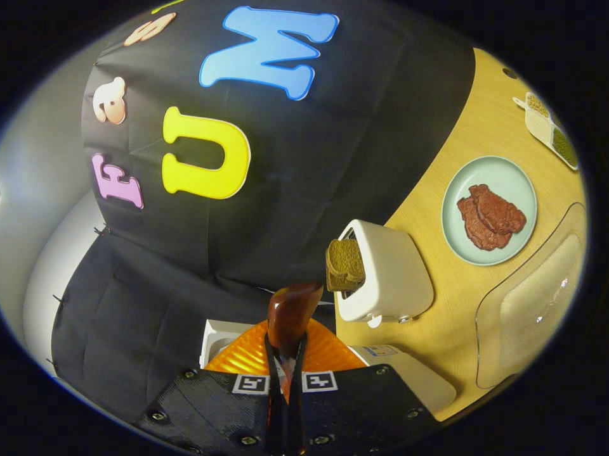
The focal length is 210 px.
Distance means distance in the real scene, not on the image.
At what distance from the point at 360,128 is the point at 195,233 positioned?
666 millimetres

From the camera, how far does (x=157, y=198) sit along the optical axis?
59.5cm

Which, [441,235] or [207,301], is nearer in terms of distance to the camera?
[441,235]

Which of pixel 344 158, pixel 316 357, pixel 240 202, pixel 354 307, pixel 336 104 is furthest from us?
pixel 240 202

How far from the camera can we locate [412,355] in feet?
1.003

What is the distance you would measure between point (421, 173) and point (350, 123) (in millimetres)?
249

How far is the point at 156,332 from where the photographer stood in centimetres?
76.6

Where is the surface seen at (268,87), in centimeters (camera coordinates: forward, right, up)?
(36.3, -7.1, 37.7)

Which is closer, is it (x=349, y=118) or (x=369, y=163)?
(x=349, y=118)

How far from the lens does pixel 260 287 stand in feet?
2.643

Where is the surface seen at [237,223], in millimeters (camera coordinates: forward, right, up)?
(657, -224, 16)

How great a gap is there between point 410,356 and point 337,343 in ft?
1.113

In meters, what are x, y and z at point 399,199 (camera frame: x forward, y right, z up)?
(0.553, 0.284, 0.095)

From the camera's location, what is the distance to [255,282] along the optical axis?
785 mm

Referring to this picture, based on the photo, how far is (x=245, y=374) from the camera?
2.40 inches

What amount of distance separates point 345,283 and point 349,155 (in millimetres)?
346

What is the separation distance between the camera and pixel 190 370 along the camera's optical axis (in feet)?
0.183

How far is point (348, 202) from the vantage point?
577 millimetres

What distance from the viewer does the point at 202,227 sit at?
2.198 ft

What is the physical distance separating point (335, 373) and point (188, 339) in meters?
1.150

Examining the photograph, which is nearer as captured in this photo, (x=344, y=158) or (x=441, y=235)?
(x=441, y=235)

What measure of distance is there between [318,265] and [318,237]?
0.145 meters

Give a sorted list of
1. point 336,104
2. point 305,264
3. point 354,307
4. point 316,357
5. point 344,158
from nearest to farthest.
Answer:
point 316,357 → point 354,307 → point 336,104 → point 344,158 → point 305,264
